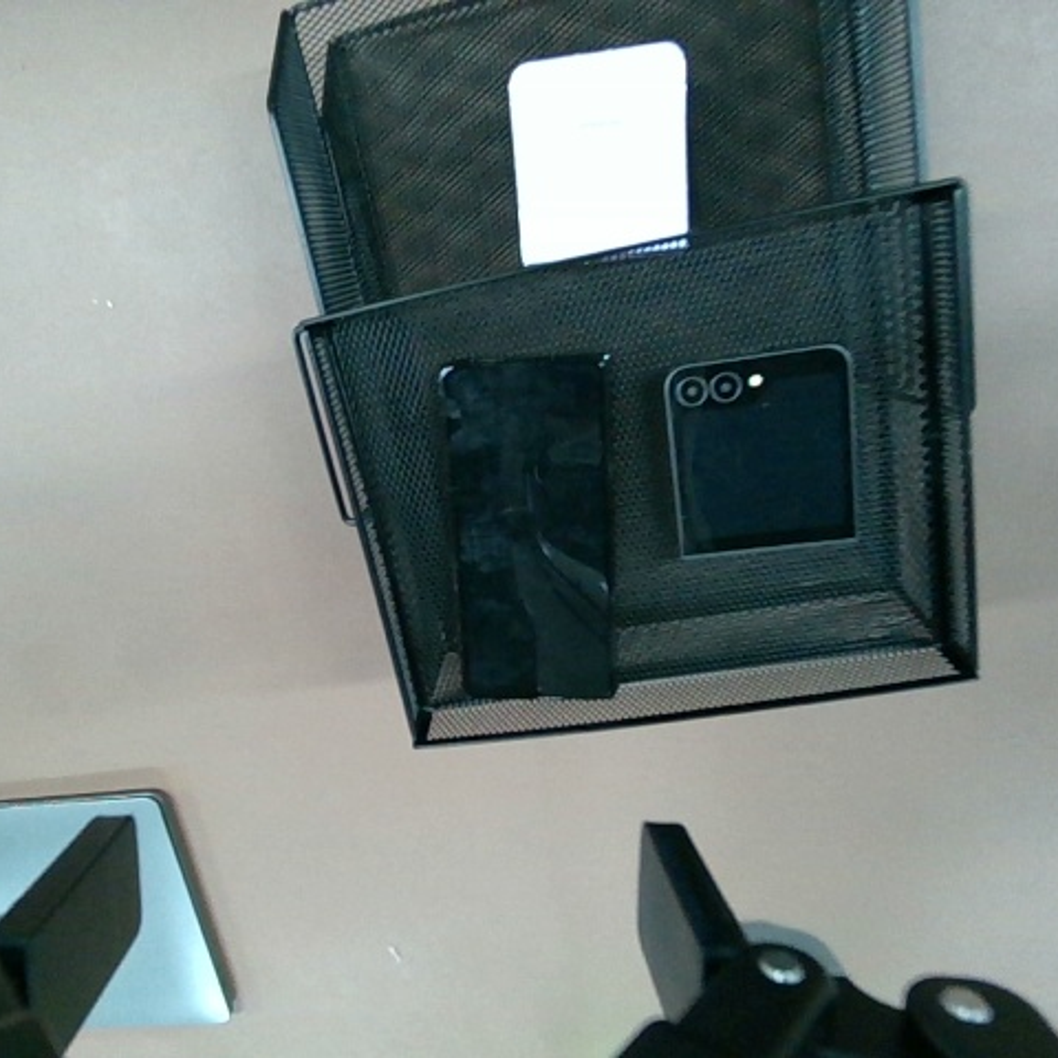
the black phone at 759,424, width
[centimetres] A rough figure will do. Just the number. Answer: 7
